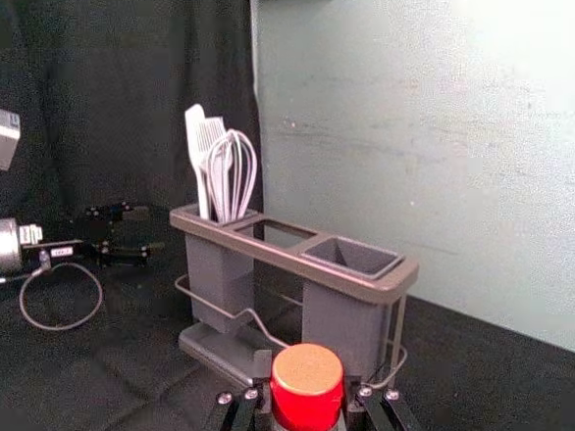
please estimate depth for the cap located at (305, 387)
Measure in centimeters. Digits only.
13.2
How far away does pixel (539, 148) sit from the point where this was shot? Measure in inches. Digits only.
26.0
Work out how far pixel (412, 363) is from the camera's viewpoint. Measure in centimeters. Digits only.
41.8
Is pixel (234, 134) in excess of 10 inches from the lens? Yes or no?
Yes
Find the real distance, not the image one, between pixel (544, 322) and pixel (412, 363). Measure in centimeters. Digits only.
46.0
